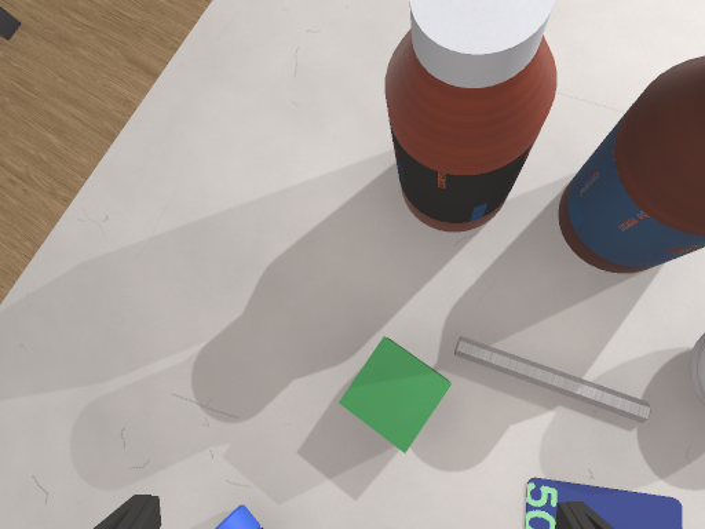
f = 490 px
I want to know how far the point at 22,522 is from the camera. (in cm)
22
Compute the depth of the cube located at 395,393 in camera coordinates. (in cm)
17
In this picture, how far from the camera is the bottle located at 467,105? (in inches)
5
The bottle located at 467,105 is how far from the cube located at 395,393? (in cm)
10
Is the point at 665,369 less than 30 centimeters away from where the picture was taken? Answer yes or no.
Yes
